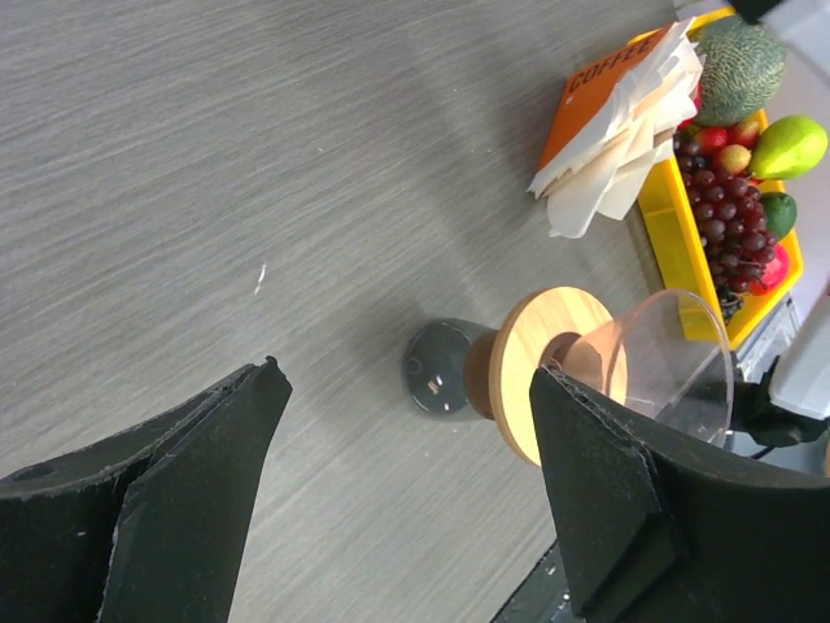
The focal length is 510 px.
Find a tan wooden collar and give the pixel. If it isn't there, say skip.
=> (x=524, y=352)
